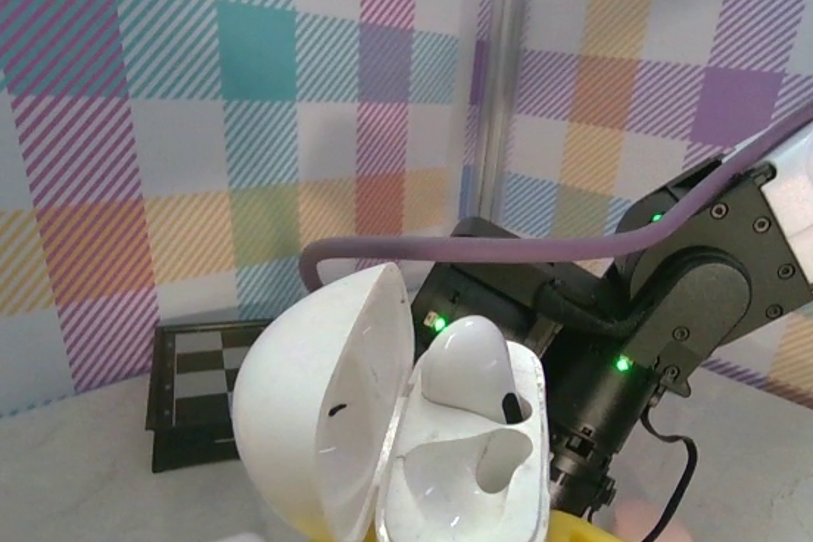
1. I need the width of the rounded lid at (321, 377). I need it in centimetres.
2.1 cm
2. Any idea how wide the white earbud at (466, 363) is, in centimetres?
1.3 cm
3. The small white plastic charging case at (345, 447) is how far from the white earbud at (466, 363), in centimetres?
2.1 cm
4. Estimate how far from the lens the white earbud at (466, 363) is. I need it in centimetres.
7.9 cm
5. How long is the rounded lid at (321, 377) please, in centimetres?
3.3 cm
